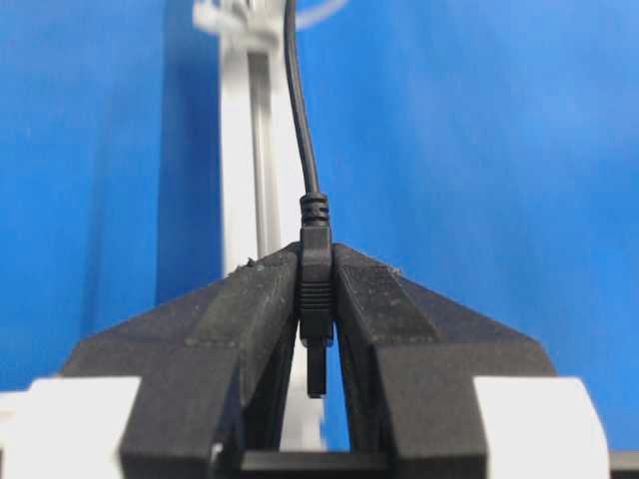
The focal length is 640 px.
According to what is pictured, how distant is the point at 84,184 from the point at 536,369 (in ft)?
0.643

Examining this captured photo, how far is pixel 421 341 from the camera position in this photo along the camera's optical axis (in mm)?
77

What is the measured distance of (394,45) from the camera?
0.289m

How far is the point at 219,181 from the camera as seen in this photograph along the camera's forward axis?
0.792 ft

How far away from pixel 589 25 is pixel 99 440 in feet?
1.078

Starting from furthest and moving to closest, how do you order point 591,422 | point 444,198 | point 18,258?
1. point 444,198
2. point 18,258
3. point 591,422

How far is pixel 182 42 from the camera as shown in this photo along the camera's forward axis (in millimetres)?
269

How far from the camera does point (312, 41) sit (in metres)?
0.281

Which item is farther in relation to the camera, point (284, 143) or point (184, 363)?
point (284, 143)

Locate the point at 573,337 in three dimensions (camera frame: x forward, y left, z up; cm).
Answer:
(23.6, -9.9, -3.8)

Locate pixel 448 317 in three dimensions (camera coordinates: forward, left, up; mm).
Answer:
(88, -20, -11)

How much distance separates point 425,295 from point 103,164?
16.9cm

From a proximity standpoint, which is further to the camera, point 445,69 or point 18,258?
point 445,69

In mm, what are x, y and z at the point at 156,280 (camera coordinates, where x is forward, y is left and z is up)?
(218, 52, -16)

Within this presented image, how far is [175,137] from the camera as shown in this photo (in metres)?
0.247

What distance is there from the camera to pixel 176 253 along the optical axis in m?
0.225

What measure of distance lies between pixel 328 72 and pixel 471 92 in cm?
6.5

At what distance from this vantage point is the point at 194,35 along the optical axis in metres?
0.272

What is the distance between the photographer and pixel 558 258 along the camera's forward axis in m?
0.250

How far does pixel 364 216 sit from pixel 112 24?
0.134 meters

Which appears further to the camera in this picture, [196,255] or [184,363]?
[196,255]

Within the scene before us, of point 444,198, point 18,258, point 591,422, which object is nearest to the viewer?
point 591,422

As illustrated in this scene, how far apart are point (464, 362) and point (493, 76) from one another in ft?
0.805
